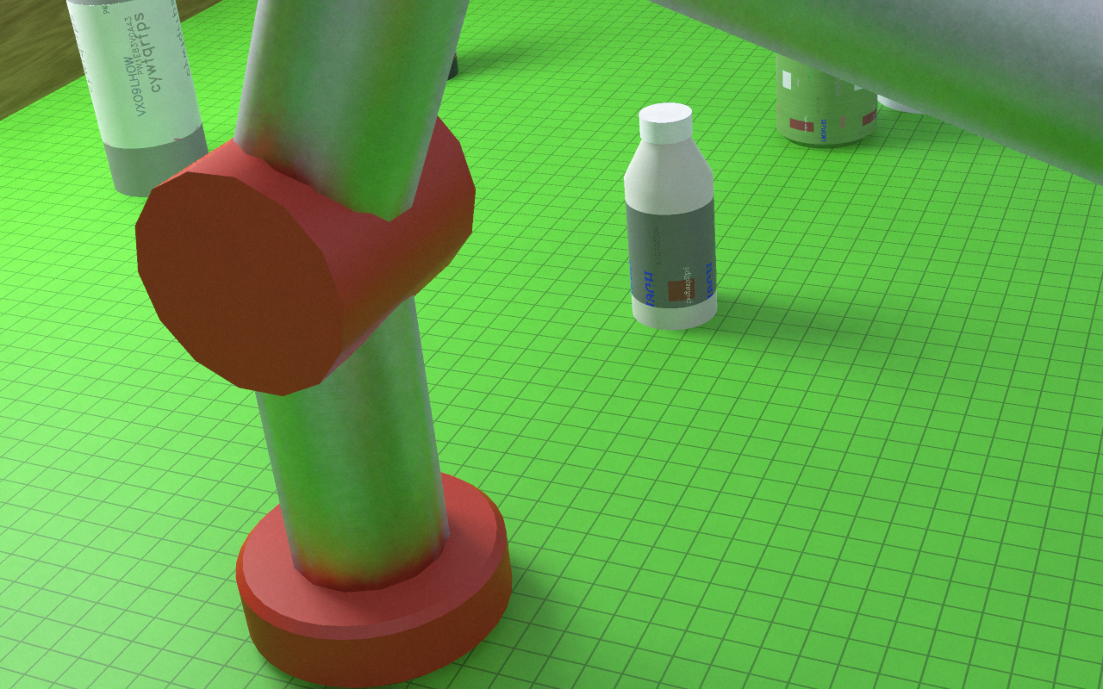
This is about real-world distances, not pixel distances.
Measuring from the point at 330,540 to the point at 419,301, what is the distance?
33.0 centimetres

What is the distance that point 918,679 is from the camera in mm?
604

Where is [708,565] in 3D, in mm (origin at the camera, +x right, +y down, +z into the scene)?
(73, 103, 679)

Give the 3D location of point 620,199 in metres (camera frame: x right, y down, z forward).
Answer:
(0.049, -0.103, 1.035)

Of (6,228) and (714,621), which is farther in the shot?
(6,228)

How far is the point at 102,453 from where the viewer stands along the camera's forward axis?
0.806 meters

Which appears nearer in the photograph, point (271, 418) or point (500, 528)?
point (271, 418)

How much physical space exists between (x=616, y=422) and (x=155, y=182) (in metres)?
0.489

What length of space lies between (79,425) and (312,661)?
0.285 meters

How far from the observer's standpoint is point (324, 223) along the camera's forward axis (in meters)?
0.521

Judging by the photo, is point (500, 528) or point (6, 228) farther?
point (6, 228)

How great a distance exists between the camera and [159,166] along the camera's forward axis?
1.099m

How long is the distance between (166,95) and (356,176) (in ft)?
1.998

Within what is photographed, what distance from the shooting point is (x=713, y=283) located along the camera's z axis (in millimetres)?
870

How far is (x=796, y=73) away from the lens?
1.056 m

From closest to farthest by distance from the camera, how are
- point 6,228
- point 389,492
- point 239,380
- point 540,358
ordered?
point 239,380
point 389,492
point 540,358
point 6,228

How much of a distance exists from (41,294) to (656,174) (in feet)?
1.434

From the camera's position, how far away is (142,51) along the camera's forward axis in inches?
41.57

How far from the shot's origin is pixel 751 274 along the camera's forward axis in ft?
3.023

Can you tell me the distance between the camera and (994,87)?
1.222 ft

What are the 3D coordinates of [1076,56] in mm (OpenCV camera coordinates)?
(129, -71, 357)

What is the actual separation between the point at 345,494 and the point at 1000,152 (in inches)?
25.11

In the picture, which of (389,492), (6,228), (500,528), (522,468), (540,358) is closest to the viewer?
(389,492)
